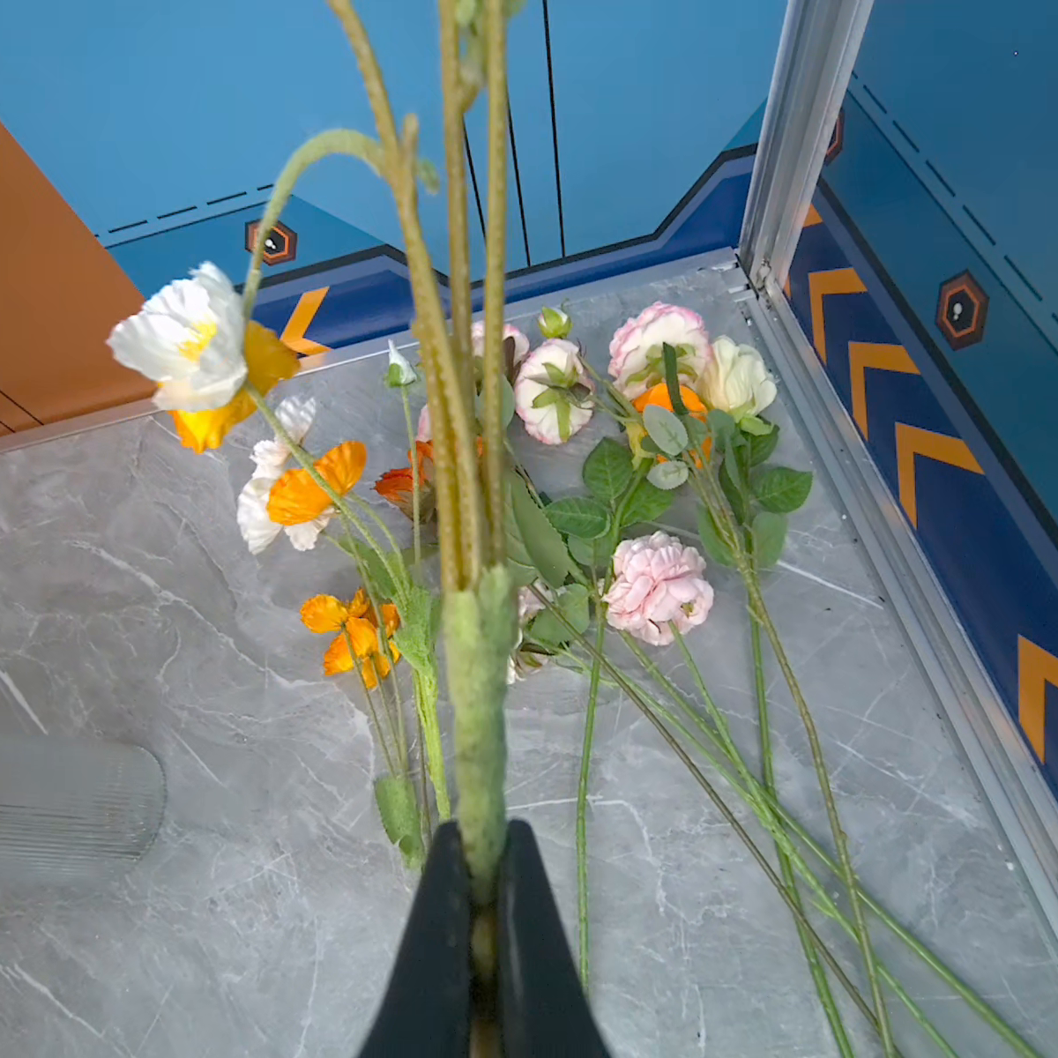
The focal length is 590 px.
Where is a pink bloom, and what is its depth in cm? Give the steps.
Pixel: (660, 597)
Edge pixels: (636, 638), (679, 543)
Apparent size = √((679 - 636)² + (638 - 543)²) = 104 px
Real size ≈ 6.8 cm
Depth = focal length × real size / apparent size = 590 × 6.8 / 104 = 38.6 cm
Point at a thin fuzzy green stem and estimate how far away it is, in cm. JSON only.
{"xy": [601, 622], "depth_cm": 41.5}
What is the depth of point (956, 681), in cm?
39.1
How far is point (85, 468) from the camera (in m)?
0.60
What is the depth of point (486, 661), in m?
0.08
